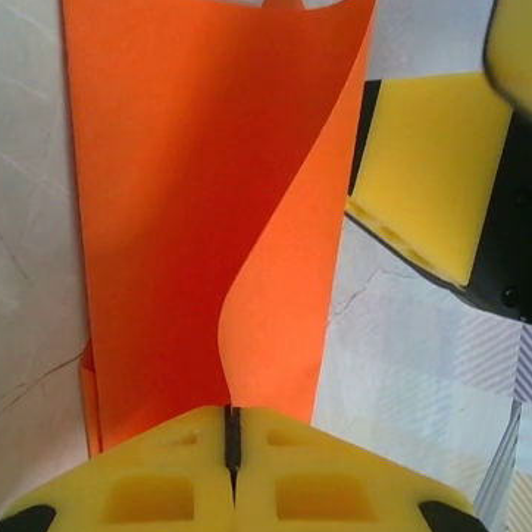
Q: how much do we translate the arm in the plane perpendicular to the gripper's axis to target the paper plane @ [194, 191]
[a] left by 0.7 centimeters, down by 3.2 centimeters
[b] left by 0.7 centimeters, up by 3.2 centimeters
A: b
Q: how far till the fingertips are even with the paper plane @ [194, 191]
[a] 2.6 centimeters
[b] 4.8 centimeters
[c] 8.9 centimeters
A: a
